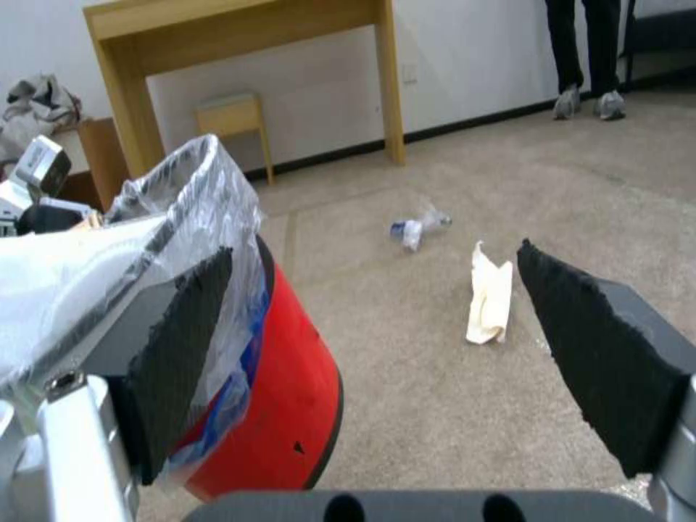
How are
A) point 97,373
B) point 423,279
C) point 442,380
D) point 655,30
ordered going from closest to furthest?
point 97,373
point 442,380
point 423,279
point 655,30

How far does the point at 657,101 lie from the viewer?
6.551 ft

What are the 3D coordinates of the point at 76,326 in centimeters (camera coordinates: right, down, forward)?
(-16.5, 2.9, 21.4)

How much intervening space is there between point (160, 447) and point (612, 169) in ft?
5.39

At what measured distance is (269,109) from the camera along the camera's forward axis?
7.342ft

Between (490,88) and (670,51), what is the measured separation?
0.98 m

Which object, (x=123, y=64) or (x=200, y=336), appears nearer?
(x=200, y=336)

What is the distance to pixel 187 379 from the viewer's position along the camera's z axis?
9.1 cm

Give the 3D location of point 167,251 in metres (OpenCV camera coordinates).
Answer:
(-0.120, -0.005, 0.235)

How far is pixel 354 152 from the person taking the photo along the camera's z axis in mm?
2338

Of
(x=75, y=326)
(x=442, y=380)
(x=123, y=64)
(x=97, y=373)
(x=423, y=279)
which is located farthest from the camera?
(x=123, y=64)

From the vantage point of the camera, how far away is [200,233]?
9.98 inches

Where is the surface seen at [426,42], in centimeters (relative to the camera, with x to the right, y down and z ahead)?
(48.9, -102.6, 219.4)

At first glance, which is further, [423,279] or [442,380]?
[423,279]

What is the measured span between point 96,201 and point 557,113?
8.848 feet

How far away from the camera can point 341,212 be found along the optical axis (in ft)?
4.94

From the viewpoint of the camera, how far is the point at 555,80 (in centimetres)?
230.6

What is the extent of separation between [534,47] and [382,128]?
1.04 m

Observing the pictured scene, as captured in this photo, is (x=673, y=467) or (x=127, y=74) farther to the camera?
(x=127, y=74)

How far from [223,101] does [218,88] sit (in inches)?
10.13

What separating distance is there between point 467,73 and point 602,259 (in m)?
1.67

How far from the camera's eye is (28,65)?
79.90 inches

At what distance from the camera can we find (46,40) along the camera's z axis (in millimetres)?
2002
